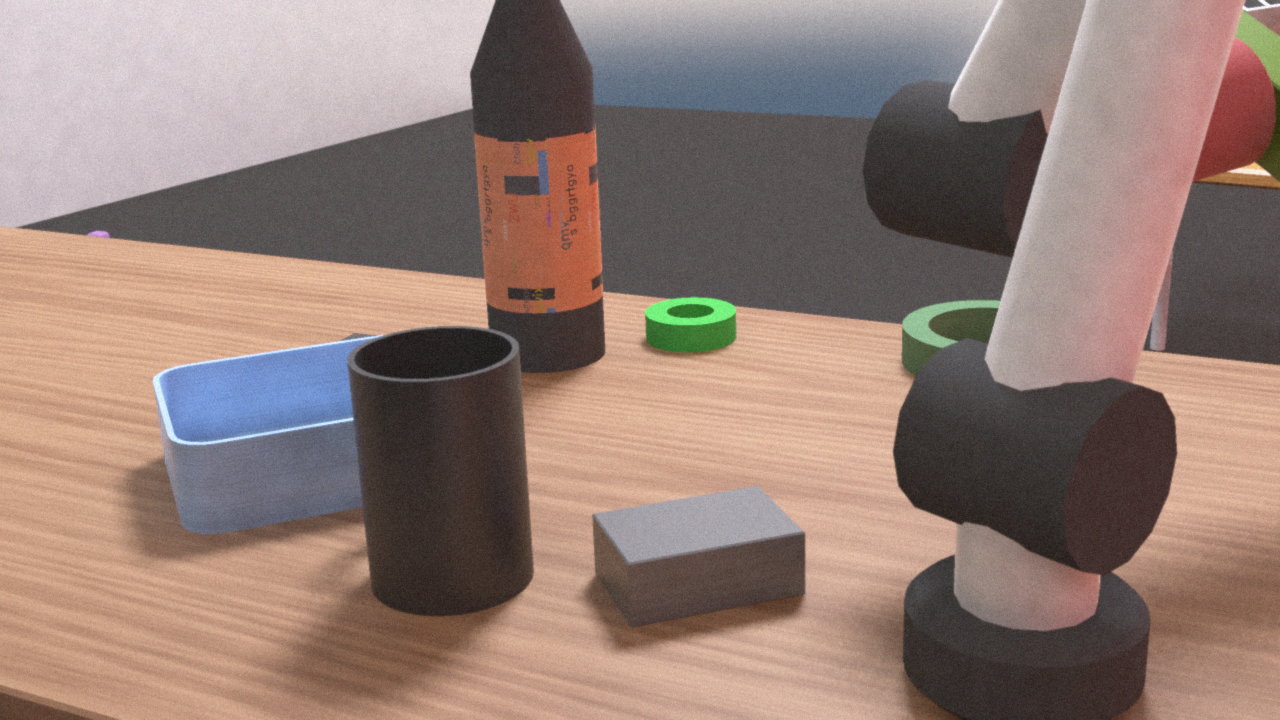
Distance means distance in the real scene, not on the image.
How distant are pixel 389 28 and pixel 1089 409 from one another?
527.9 centimetres

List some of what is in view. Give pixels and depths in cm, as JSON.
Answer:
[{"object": "mug", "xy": [442, 468], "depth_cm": 64.1}]

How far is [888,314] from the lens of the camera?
3.289 m

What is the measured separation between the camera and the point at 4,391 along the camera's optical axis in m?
0.965

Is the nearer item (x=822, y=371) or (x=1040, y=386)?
(x=1040, y=386)

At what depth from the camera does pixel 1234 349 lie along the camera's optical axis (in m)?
2.995

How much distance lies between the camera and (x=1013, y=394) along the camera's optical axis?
54.7 cm

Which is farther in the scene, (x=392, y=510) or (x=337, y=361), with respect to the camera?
(x=337, y=361)

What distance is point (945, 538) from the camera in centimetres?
71.8

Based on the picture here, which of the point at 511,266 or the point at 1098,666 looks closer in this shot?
the point at 1098,666

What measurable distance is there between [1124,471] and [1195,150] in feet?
0.390

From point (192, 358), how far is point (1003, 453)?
0.642m

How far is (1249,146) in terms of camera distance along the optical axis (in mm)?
683

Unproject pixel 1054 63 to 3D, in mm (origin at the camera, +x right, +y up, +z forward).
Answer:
(169, 121, 614)

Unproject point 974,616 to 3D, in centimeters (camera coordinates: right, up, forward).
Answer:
(12.8, -9.8, 57.7)

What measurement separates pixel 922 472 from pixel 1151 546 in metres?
0.193

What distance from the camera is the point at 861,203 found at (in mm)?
4264

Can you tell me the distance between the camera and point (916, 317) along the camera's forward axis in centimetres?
96.3
